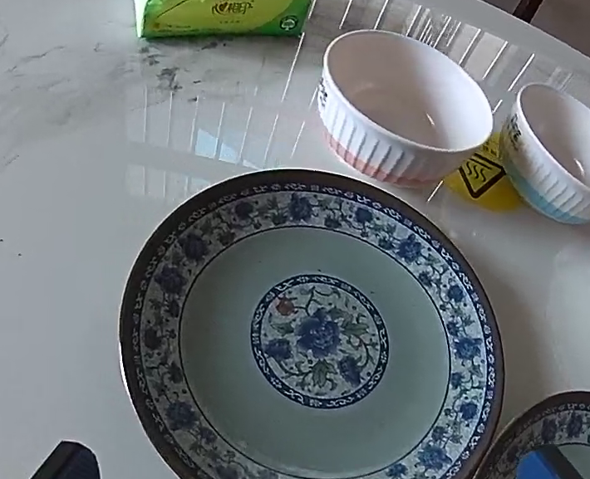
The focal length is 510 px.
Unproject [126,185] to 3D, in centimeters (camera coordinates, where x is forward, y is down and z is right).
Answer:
(28.6, -3.3, -9.8)

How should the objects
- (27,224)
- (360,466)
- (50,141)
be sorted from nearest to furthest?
(360,466) < (27,224) < (50,141)

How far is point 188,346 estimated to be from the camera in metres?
0.234

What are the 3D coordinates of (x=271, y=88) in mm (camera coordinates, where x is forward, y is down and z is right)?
(362, -111, -18)

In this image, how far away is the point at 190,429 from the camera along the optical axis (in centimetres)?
20.7

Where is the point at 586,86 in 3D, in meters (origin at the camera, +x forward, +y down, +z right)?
(0.529, -0.195, 0.350)

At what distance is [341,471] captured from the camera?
21.8cm

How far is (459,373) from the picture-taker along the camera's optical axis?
0.256 meters

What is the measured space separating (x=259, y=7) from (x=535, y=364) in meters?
0.319

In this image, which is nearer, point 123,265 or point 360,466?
point 360,466

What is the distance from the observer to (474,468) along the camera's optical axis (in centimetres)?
21.7

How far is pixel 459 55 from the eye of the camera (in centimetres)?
46.6

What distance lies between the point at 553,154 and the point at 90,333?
0.368 metres

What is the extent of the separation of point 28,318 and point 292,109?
0.734 ft

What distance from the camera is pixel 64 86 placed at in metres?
0.319

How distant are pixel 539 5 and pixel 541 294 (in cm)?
94.1

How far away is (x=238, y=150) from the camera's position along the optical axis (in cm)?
32.0

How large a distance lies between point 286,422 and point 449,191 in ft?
0.673

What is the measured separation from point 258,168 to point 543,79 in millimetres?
372

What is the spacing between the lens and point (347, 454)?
22.5 cm

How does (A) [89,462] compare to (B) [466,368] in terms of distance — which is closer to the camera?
(A) [89,462]

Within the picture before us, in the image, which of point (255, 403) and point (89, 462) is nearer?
point (89, 462)

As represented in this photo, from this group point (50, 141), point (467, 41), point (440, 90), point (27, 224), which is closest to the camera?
point (27, 224)
